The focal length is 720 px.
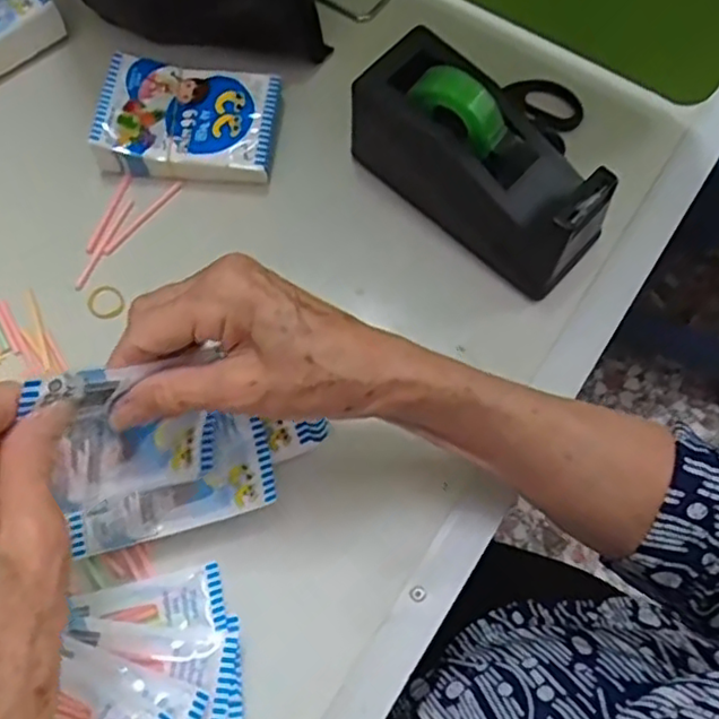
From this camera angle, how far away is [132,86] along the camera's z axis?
1.444 feet

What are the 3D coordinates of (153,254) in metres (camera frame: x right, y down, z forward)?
(-0.124, -0.063, 0.430)

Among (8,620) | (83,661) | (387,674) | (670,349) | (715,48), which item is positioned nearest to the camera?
(8,620)

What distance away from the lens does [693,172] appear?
1.463 ft

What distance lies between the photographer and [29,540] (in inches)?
9.20

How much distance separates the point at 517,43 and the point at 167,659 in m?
0.420

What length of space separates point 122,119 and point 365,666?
340 mm

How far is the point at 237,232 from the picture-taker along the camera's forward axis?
0.434 meters

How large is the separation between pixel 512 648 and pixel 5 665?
0.311 meters

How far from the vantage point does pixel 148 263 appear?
428 millimetres

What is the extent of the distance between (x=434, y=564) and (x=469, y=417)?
103 mm

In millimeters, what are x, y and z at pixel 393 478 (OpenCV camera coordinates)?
(19, 67, 400)

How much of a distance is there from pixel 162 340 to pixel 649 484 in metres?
0.224

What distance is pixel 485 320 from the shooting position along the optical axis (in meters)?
0.420

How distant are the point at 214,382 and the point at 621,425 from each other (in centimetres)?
18.6

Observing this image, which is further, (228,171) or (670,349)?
(670,349)

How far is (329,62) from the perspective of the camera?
48.0 centimetres

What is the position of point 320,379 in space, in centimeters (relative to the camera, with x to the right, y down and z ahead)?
(-1.5, 0.8, 28.2)

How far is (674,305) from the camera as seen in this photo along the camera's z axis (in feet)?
3.777

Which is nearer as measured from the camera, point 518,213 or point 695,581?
point 695,581

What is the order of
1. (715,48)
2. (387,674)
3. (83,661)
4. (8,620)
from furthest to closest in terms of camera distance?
(715,48) → (387,674) → (83,661) → (8,620)

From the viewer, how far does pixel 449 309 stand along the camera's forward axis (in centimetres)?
41.8

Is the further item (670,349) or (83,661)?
(670,349)
